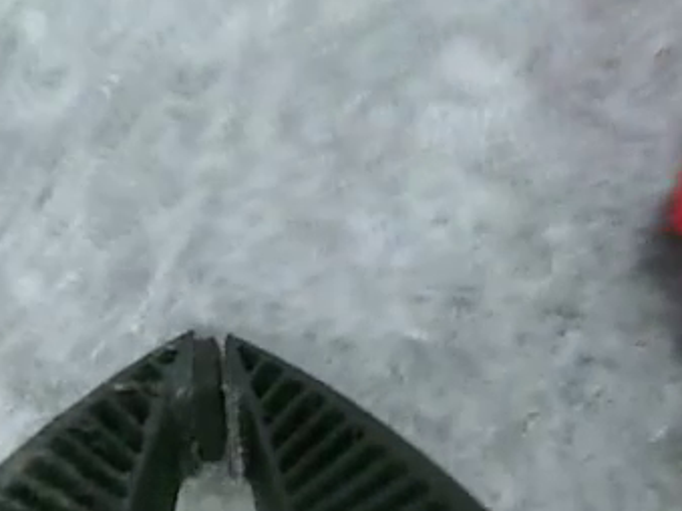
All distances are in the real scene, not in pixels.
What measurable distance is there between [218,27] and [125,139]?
0.060 ft

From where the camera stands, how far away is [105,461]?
4.05 inches

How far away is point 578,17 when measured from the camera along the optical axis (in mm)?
123

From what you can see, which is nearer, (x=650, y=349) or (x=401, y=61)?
(x=401, y=61)

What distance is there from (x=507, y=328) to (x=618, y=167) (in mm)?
27

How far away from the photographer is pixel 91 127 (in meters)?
0.112

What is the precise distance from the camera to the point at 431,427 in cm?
13.4

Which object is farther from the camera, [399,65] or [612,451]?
[612,451]

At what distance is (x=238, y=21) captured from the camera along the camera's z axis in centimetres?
11.3

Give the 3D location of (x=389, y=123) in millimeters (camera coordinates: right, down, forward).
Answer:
(6, -17, 121)

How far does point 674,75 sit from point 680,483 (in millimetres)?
63

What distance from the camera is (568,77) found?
12.5cm

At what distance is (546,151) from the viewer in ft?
0.416

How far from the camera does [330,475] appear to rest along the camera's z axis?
0.102m

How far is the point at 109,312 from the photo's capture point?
118 millimetres

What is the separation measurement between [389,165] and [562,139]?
24 mm

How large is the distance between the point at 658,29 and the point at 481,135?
2.8cm

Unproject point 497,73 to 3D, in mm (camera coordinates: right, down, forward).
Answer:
(21, -24, 122)

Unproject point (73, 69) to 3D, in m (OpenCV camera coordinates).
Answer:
(-0.033, -0.023, 0.110)

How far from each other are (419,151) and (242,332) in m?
0.034

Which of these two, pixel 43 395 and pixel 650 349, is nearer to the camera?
pixel 43 395
